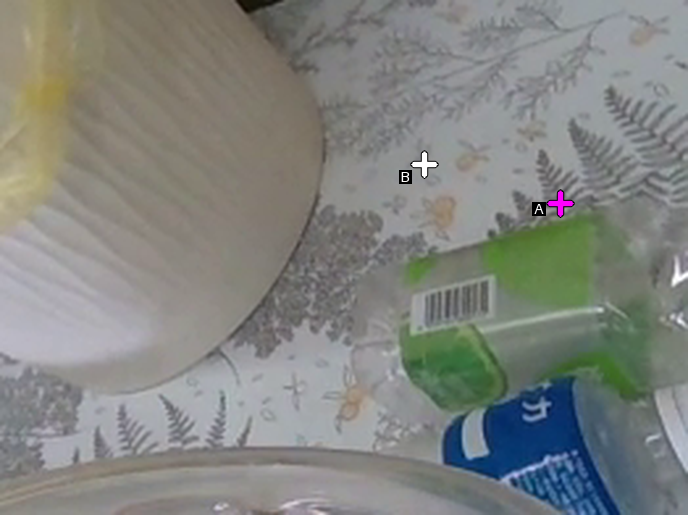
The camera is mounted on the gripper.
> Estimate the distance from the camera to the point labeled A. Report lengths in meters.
0.451
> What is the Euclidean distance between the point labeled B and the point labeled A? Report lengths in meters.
0.081
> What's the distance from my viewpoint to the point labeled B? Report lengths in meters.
0.508
